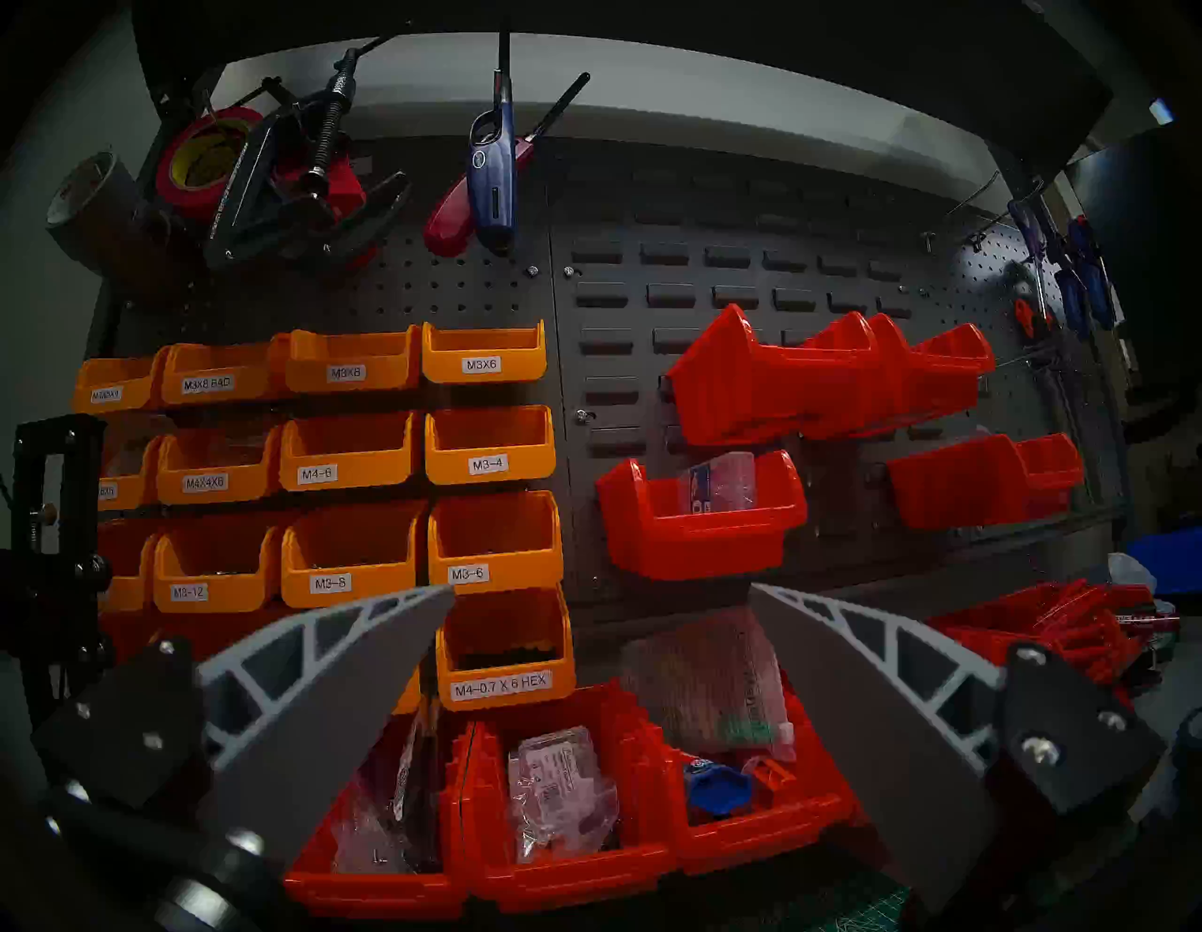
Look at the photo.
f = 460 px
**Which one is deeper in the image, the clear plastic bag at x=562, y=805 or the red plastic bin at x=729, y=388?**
red plastic bin

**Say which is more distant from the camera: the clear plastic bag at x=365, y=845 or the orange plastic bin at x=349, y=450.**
orange plastic bin

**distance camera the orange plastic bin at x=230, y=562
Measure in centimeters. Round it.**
33

